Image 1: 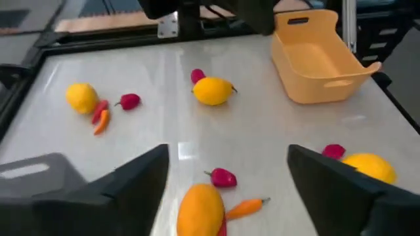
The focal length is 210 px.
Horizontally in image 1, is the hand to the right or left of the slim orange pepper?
right
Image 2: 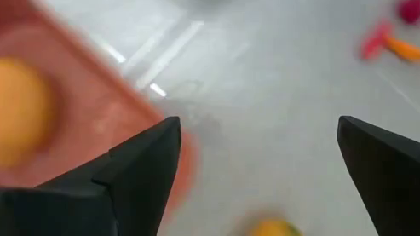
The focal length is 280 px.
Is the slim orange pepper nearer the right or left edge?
right
